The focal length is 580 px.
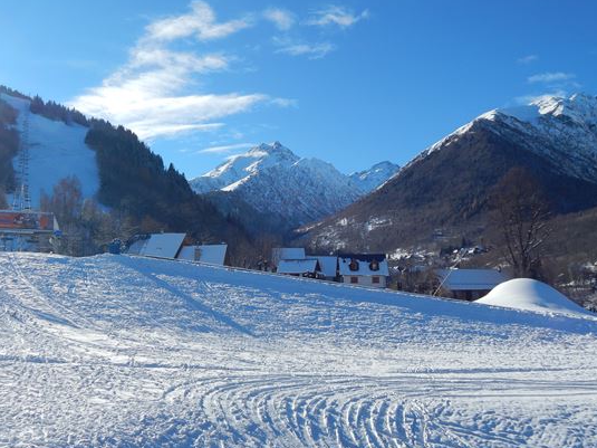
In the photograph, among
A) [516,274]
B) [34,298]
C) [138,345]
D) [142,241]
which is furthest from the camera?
[142,241]

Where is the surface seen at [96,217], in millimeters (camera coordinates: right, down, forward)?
(-27427, -895, 78640)

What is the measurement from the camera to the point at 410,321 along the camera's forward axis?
23.5m

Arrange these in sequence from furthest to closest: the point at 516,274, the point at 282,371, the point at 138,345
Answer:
the point at 516,274, the point at 138,345, the point at 282,371

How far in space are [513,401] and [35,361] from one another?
418 inches

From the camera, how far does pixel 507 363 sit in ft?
57.4

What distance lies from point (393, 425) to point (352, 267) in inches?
2313

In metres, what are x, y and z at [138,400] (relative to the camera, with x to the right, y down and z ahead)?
(-2.89, 3.19, 10.50)

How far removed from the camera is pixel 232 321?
72.9 ft

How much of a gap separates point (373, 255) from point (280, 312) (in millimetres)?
49002

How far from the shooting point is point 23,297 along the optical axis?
22359 mm

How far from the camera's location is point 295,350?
18.4 metres

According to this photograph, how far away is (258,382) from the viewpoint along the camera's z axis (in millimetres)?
12612

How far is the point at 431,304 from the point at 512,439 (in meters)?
15.8

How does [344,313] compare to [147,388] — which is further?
[344,313]

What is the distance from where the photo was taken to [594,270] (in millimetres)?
75453

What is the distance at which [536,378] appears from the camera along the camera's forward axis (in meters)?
15.3

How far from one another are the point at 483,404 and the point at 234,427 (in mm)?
5422

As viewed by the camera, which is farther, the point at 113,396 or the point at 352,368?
the point at 352,368

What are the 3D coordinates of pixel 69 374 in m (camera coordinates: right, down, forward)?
(-4.79, 3.16, 12.15)

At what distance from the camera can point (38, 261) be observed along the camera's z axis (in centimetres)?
2855

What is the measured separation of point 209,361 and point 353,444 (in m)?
6.38

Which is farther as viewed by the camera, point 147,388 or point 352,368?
point 352,368
